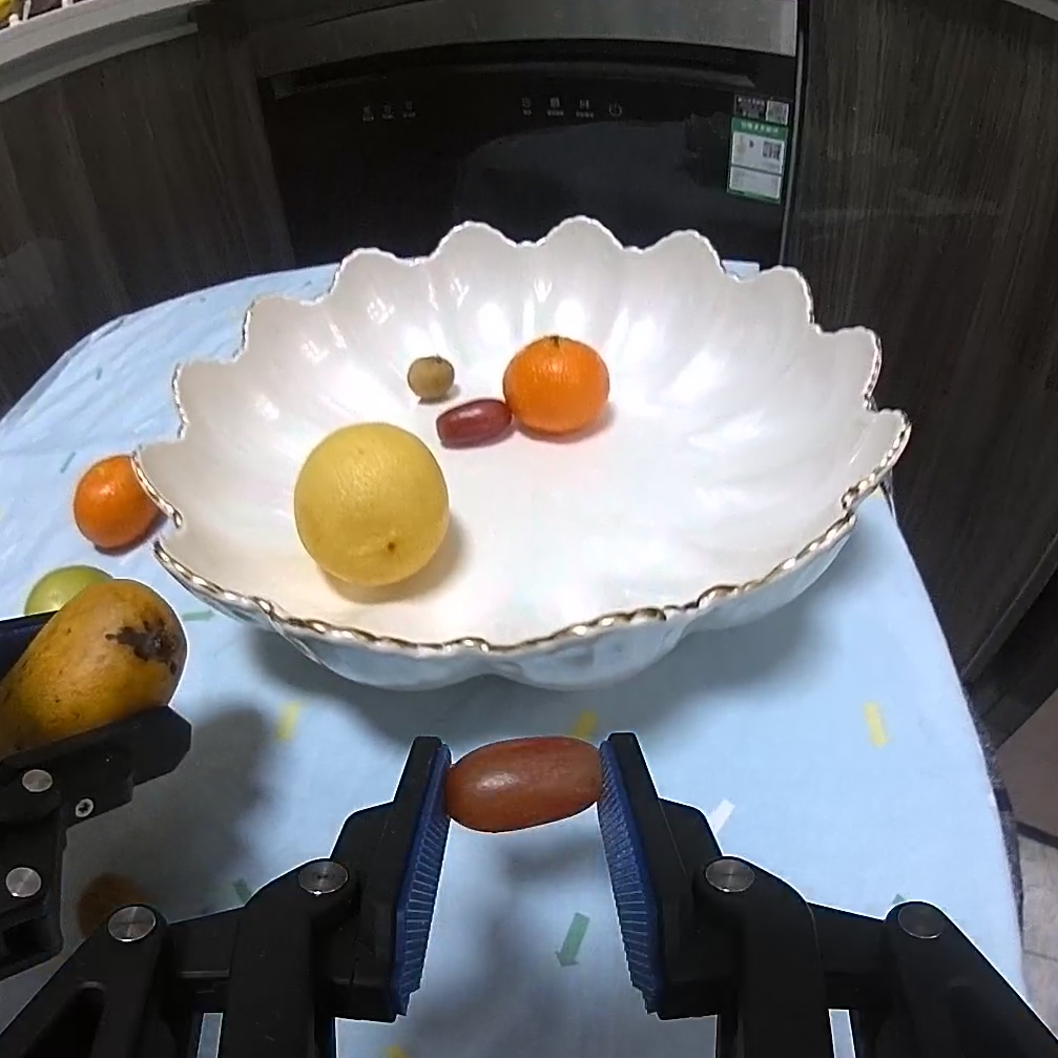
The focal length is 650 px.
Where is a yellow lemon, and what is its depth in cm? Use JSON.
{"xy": [369, 502], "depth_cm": 19.7}
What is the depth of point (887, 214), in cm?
36.5
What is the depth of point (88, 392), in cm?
37.1
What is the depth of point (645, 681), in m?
0.205
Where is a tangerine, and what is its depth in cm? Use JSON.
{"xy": [112, 507], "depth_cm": 25.2}
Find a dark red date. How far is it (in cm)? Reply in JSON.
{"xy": [474, 421], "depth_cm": 27.4}
